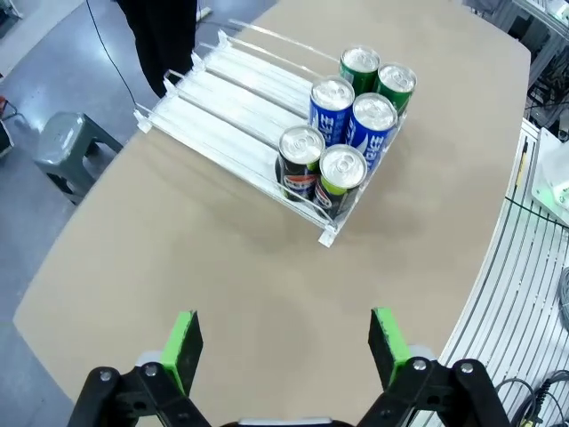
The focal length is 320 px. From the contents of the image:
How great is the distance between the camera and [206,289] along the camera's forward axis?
1.383 ft

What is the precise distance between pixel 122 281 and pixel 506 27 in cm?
194.8

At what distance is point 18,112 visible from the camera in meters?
1.693

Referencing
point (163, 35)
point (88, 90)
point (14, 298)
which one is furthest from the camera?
point (88, 90)

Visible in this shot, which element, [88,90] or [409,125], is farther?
[88,90]

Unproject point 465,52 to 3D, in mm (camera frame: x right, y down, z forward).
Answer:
(402, -364, 570)

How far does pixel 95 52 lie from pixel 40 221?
1294mm

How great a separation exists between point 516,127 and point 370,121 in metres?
0.415

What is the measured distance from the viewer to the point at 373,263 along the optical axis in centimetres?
43.0

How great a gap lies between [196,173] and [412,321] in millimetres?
385

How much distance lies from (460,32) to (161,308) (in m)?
0.840

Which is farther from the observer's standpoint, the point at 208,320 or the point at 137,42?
the point at 137,42

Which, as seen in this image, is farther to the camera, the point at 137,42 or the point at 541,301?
the point at 137,42

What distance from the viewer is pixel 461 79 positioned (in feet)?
1.775

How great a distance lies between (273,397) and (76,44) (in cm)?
276.0

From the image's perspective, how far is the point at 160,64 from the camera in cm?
121.2

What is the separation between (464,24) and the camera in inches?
23.93

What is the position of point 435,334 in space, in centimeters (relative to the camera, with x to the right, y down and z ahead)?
(21.0, 16.7, 39.4)

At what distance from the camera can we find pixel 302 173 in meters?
0.365

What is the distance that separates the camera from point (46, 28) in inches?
80.62

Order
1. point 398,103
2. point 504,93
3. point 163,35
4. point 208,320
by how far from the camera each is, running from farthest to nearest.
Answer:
1. point 163,35
2. point 504,93
3. point 208,320
4. point 398,103

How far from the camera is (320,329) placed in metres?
0.403

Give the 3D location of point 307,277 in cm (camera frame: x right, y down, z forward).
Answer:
(2.9, 8.2, 42.6)
